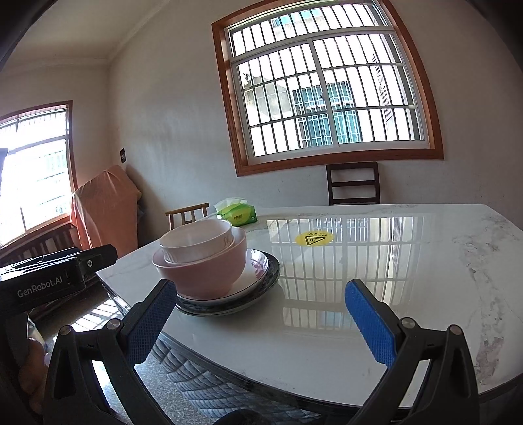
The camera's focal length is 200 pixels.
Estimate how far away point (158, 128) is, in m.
1.785
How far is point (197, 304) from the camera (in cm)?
25.7
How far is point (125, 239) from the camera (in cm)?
192.8
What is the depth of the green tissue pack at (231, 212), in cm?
72.8
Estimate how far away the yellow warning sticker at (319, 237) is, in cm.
50.5
